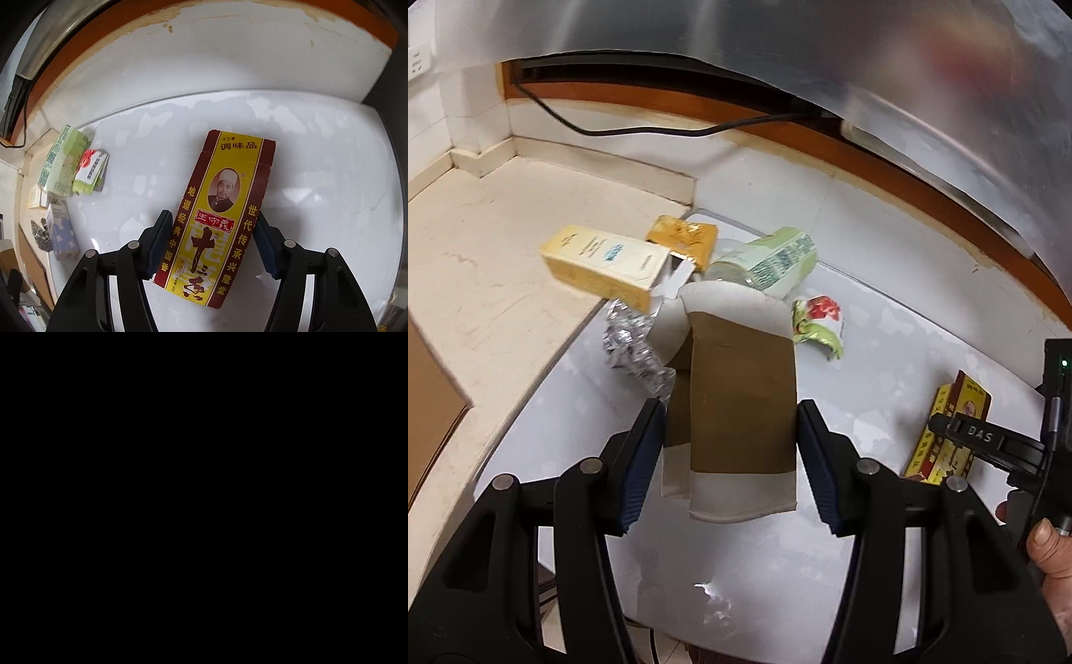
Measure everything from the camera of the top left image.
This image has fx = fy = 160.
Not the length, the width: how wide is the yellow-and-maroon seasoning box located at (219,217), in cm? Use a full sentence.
For the yellow-and-maroon seasoning box located at (219,217), the width is 5.5 cm.

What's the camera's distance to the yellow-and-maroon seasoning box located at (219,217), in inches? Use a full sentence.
The estimated depth of the yellow-and-maroon seasoning box located at (219,217) from the camera is 4.2 in.

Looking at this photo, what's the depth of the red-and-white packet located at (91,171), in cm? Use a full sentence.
Along the camera's viewing axis, the red-and-white packet located at (91,171) is 15.4 cm out.

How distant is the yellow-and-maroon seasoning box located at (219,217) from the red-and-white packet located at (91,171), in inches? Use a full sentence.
The actual distance between the red-and-white packet located at (91,171) and the yellow-and-maroon seasoning box located at (219,217) is close to 6.4 in.

